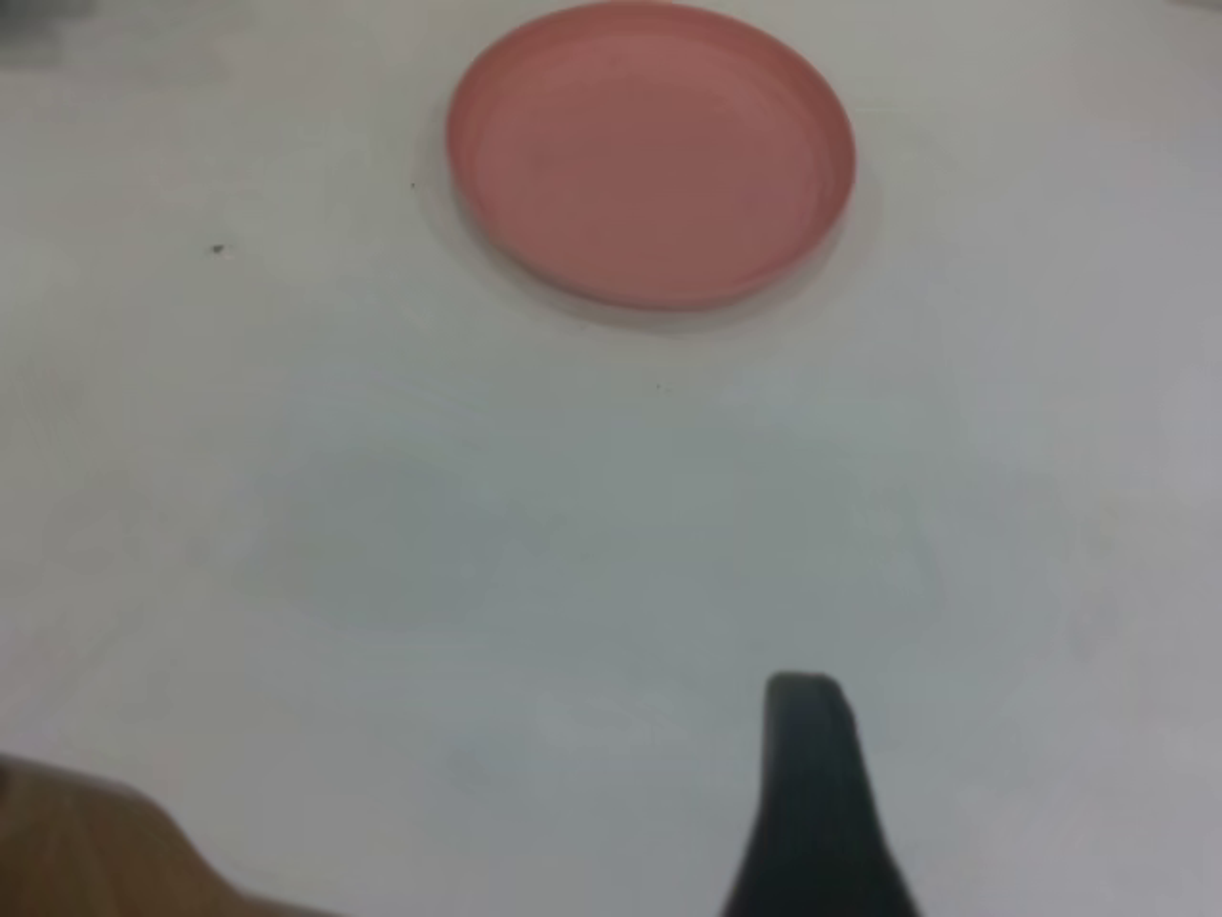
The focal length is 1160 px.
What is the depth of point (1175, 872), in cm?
42.0
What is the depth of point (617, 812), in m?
0.420
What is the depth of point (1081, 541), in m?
0.488
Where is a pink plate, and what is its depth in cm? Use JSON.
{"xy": [650, 155], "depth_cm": 58.3}
